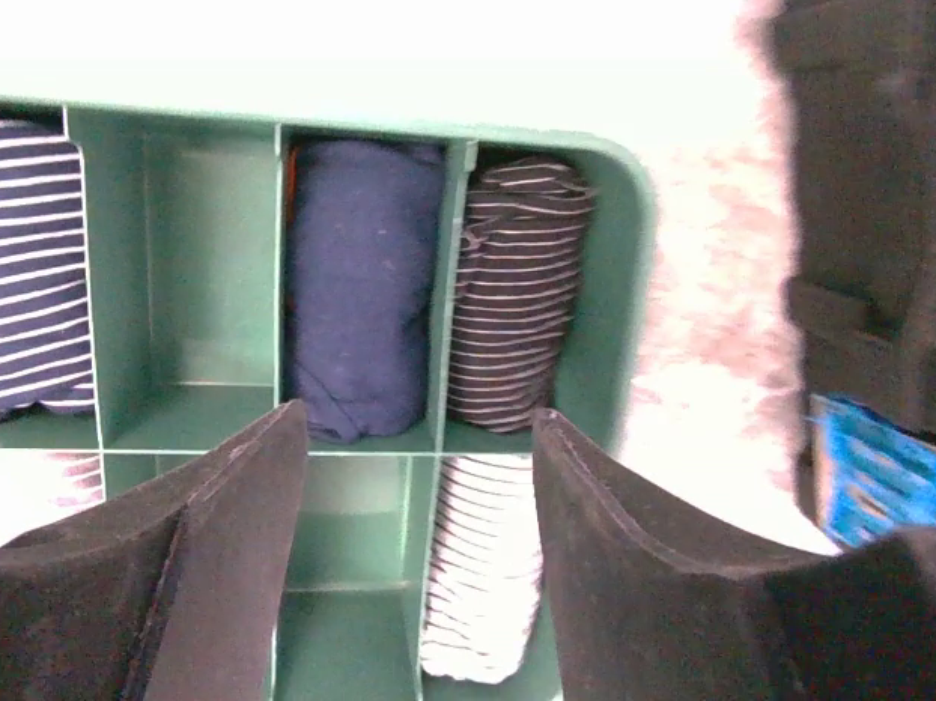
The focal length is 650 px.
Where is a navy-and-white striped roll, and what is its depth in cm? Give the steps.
Location: (15, 288)
Edges: (4, 119), (20, 409)
Size in the image = sqrt((20 - 4)^2 + (409 - 119)^2) = 290 px
Physical size: about 9.6 cm
Depth = focal length * physical size / size in the image = 650 * 9.6 / 290 = 21.5 cm
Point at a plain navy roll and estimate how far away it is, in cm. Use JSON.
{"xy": [360, 295], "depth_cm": 23.3}
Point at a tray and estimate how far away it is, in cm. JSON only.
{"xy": [212, 280], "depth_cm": 27.9}
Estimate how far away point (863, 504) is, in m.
0.253
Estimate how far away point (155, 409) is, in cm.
25.9
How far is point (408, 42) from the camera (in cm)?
26.4
